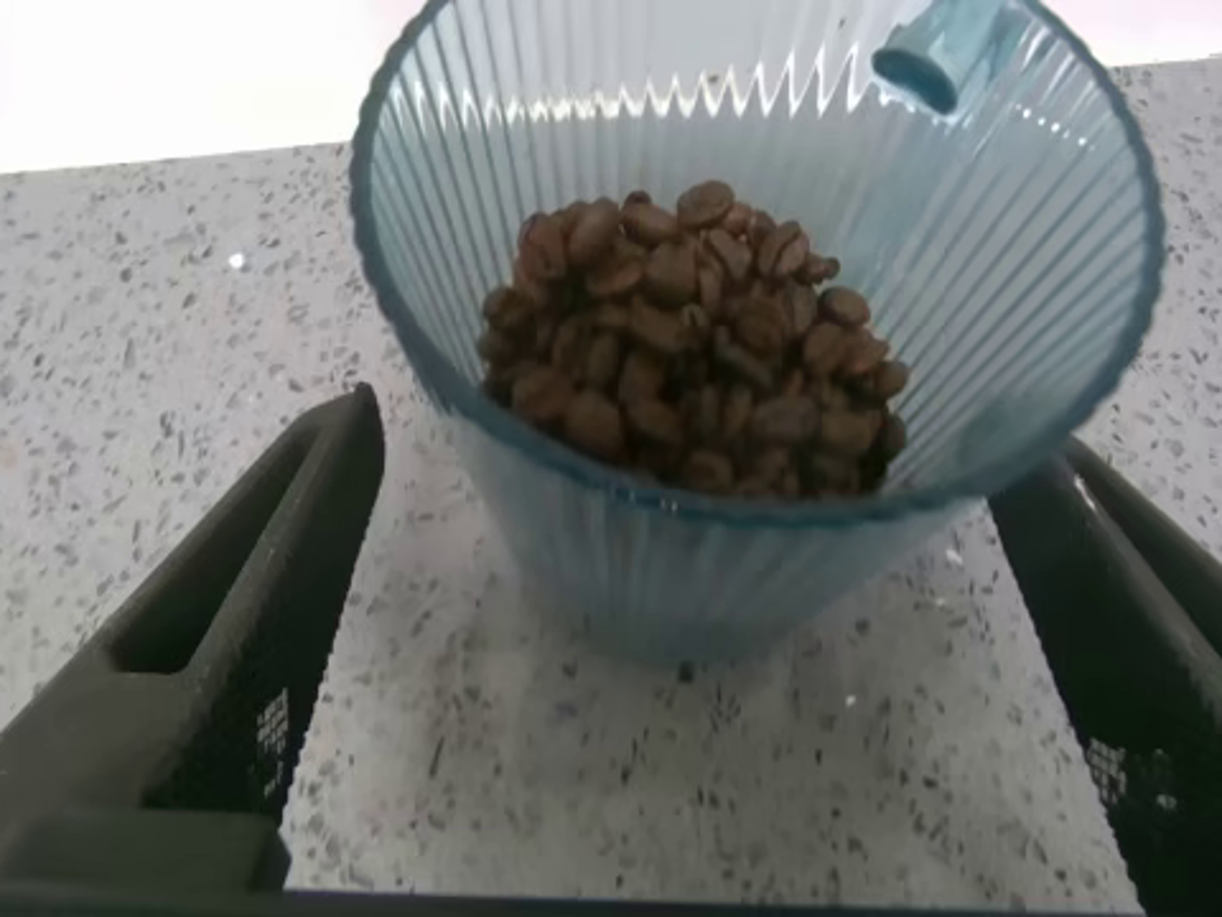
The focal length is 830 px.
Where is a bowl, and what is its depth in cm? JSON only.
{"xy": [915, 123], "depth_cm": 12.3}
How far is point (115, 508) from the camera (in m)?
0.180
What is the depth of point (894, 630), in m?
0.173
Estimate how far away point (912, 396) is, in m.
0.135
